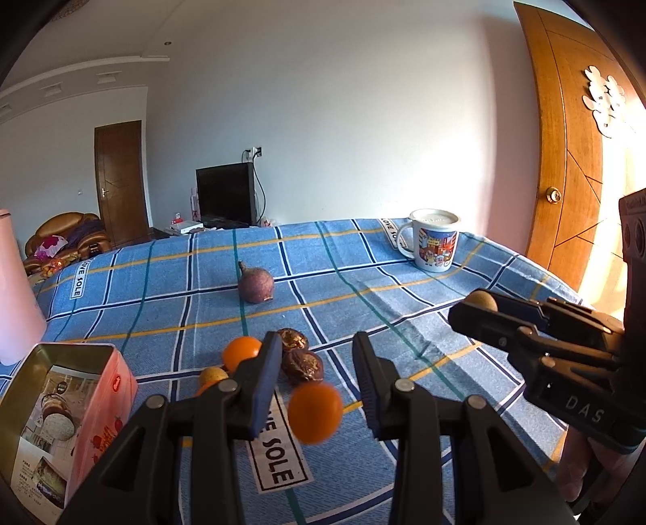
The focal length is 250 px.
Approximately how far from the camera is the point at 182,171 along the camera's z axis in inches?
93.05

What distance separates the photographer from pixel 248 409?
0.225 ft

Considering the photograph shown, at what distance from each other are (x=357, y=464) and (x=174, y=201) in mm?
3398

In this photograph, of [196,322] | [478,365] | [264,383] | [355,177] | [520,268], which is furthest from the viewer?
[355,177]

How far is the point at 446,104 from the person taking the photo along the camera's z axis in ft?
2.603

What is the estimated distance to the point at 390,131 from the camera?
1017 mm

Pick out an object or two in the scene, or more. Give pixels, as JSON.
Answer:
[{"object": "yellowish fruit", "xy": [213, 376]}, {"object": "orange", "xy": [315, 413]}, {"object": "open tin box", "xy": [69, 420]}]

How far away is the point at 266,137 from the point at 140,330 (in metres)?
1.605

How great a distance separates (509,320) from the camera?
0.093 metres

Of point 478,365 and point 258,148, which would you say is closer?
point 478,365

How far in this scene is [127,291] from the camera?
30.3 cm

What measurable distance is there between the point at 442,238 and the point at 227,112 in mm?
2036

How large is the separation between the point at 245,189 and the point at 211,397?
1.641 m

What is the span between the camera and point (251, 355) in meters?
0.198

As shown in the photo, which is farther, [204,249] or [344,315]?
[204,249]

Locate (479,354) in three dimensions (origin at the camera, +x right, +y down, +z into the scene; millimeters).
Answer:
(179, 86, 217)

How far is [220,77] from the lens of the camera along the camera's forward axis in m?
1.529

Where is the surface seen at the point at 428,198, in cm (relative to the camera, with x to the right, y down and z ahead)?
(52.9, -37.0, 104.1)
